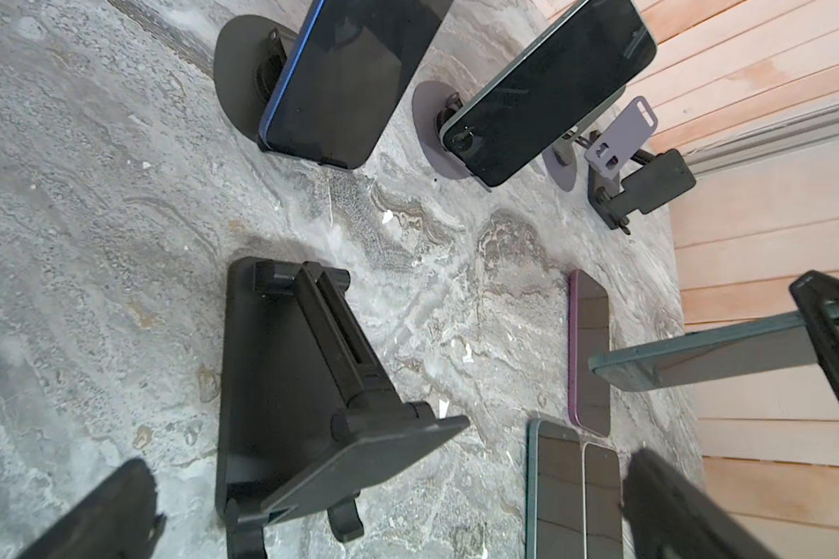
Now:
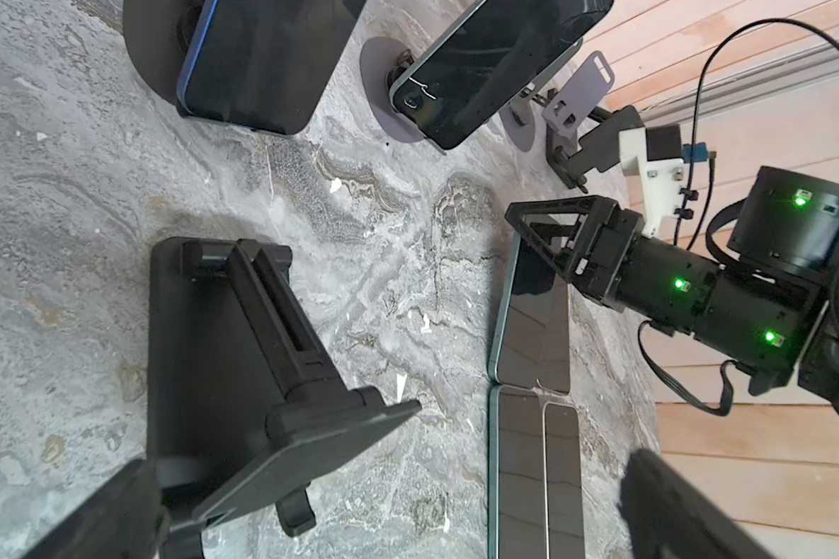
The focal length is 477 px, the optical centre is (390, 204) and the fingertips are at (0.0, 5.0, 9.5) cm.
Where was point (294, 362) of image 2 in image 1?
[355, 373]
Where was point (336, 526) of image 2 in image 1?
[380, 541]
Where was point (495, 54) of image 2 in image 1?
[540, 98]
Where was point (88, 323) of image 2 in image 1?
[175, 328]
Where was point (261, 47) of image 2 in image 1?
[333, 91]
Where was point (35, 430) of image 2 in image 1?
[129, 419]
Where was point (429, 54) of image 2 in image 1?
[479, 97]
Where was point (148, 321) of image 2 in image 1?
[223, 331]
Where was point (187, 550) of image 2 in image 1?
[251, 543]
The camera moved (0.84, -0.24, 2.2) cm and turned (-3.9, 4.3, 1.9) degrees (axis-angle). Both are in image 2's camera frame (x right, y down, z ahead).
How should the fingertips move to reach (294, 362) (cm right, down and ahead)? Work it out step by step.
Match in image 1: (355, 373)
Lens distortion: small
With the camera's turn undone = (355, 373) rotated by (3.9, -4.3, -1.9) degrees = (325, 340)
Parallax in x = 325 - 294 = 31 px
Pixels from centre = 325 - 390 = -65 px
Depth = (focal length × move right - pixels from centre × move ahead) / parallax = (477 × 0.84 - (-65) × 2.2) / 31 = (400.68 - (-143)) / 31 = 543.68 / 31 = 17.5 cm
Right of the camera ≈ -3.5 cm
Down from the camera ≈ 5.4 cm
Offset = (right, down, depth) - fingertips = (-3.5, 5.4, 17.5) - (0.0, 5.0, 9.5) = (-3.5, 0.4, 8.0) cm
Is that point where the fingertips would close? no
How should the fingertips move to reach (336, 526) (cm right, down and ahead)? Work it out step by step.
Match in image 1: (380, 541)
Lens distortion: small
With the camera's turn undone = (380, 541) rotated by (3.9, -4.3, -1.9) degrees = (356, 496)
Parallax in y = 496 - 526 = -30 px
Pixels from centre = 496 - 204 = 292 px
Depth = (focal length × move down - pixels from centre × move ahead) / parallax = (477 × (-0.24) - 292 × 2.2) / (-30) = (-114.48 - 642.4) / (-30) = -756.88 / (-30) = 25.2 cm
Right of the camera ≈ -2.8 cm
Down from the camera ≈ 15.9 cm
Offset = (right, down, depth) - fingertips = (-2.8, 15.9, 25.2) - (0.0, 5.0, 9.5) = (-2.8, 10.9, 15.7) cm
Is that point where the fingertips would close? no
